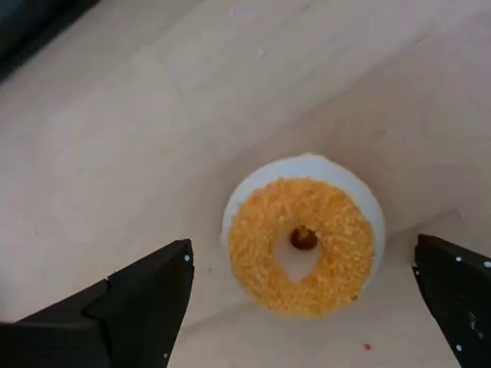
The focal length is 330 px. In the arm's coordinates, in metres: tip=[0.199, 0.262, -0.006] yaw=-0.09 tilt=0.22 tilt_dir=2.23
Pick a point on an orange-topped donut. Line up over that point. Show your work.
Orange-topped donut: at (301, 245)
Going straight down, the gripper lands at: (301, 245)
Gap right in the picture ≈ 0.000 m
Gap up in the picture ≈ 0.006 m
Picture right, in the arm's axes = (cos(yaw), sin(yaw)) = (cos(-0.09), sin(-0.09)) = (0.996, -0.090)
Picture up, in the arm's axes = (-sin(yaw), cos(yaw)) = (0.090, 0.996)
Move = gap right × picture right + gap up × picture up = 0.000 × (0.996, -0.090) + 0.006 × (0.090, 0.996) = (0.001, 0.006) m
New position = tip + move = (0.199, 0.262) + (0.001, 0.006) = (0.200, 0.268) m
Distance to move = √(0.001² + 0.006²) = 0.006 m
Lined up before moving (within 0.02 m)? 0.006 < 0.02, so yes
